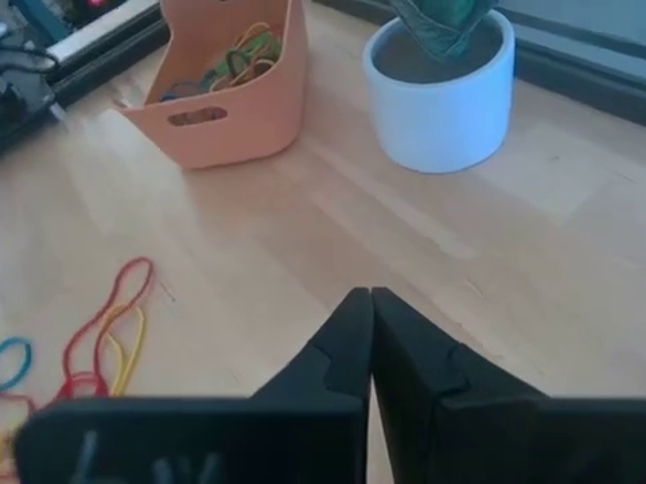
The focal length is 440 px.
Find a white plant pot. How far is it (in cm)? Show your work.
Pixel: (442, 120)
Edges: (371, 100), (511, 88)
Apparent size = sqrt((511 - 371)^2 + (100 - 88)^2) = 141 px
Real size: about 9.1 cm
Distance from the camera = focal length * real size / apparent size = 440 * 9.1 / 141 = 28.4 cm
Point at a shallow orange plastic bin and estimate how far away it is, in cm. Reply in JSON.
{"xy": [256, 129], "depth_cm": 33.6}
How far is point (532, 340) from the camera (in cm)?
23.2
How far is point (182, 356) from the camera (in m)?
0.28
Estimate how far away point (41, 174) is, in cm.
44.6
